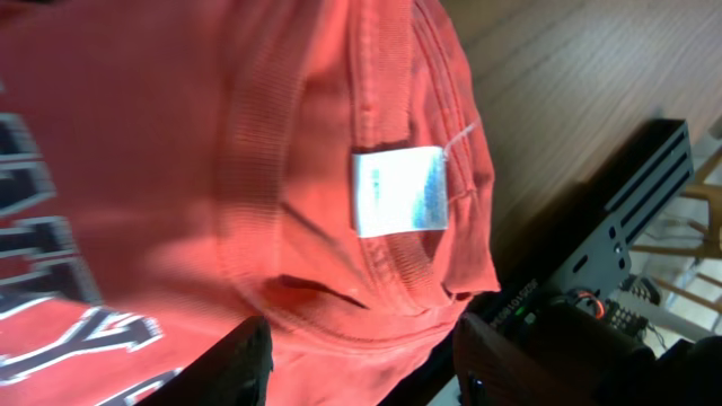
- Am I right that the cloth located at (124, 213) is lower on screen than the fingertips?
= no
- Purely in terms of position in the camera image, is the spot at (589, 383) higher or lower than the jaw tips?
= lower
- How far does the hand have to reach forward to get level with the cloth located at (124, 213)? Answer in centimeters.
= 3
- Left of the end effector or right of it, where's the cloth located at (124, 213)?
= left
